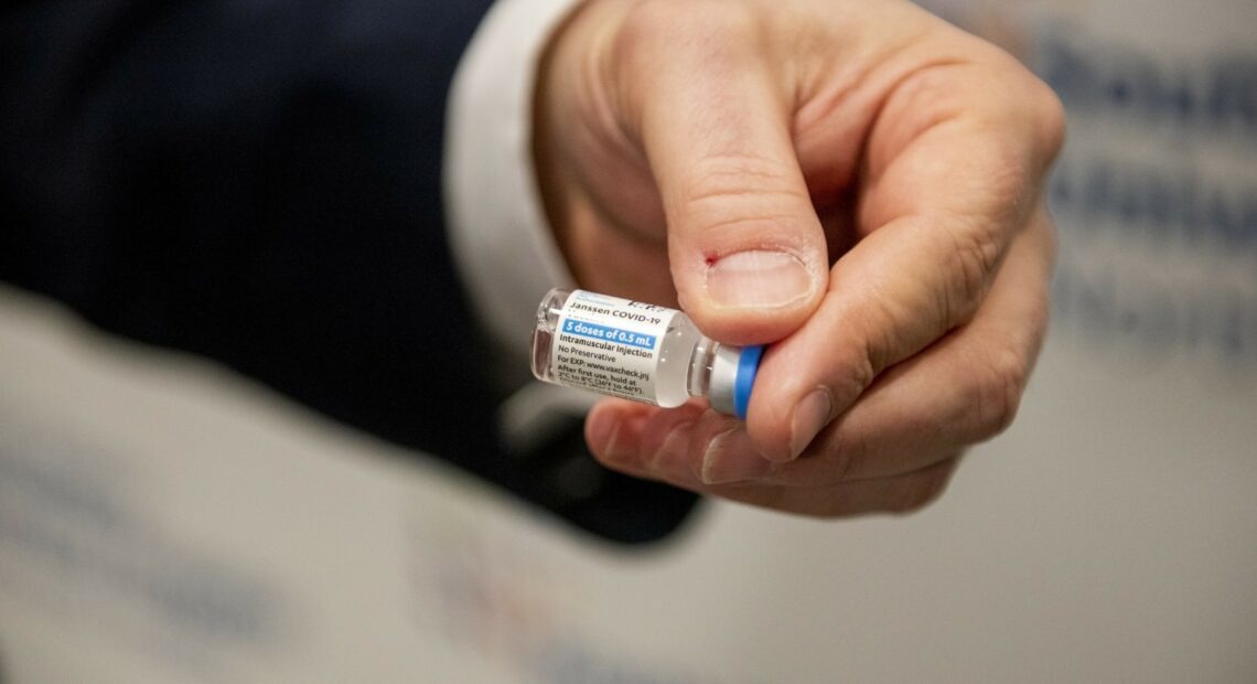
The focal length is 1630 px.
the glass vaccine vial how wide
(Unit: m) 0.015 metres.
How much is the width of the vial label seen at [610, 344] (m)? 0.017 metres.
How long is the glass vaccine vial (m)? 0.036 metres.
